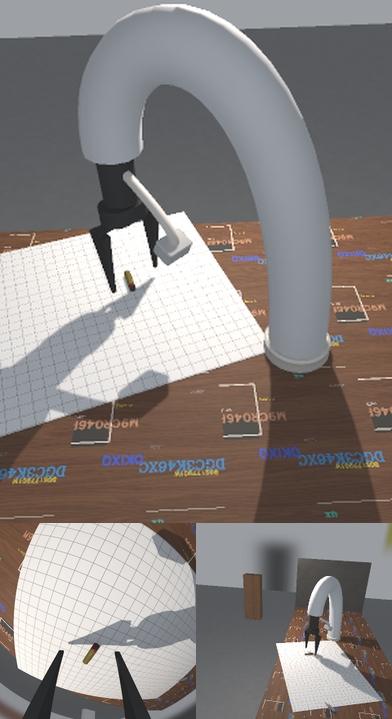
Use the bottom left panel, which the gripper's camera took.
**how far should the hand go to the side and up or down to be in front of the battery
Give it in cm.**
right 0.3 cm, then down 0.8 cm

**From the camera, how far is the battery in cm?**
15.3 cm

